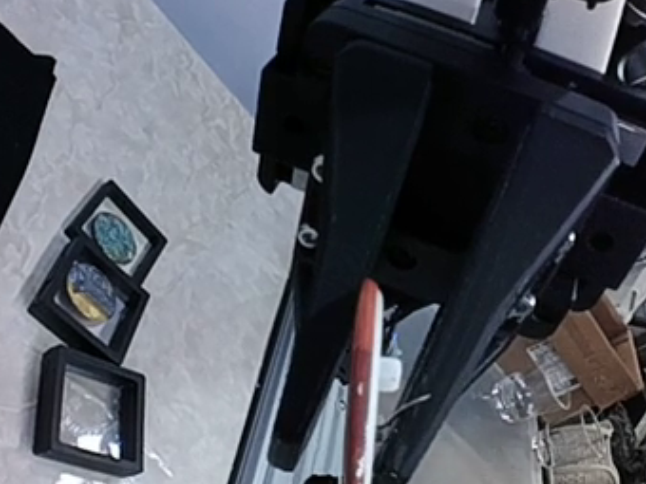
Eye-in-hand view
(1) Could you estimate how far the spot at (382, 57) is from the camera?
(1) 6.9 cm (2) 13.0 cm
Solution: (2)
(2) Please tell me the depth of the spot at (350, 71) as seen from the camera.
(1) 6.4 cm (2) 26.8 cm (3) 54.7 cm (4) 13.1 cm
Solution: (4)
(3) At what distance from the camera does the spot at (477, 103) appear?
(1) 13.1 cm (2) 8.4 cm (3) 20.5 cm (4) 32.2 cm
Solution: (1)
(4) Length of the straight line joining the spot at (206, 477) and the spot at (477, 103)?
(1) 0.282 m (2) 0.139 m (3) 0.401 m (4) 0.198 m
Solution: (3)
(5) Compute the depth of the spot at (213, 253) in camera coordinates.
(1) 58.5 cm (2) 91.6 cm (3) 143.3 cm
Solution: (1)
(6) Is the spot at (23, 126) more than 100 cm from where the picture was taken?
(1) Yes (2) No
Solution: (2)
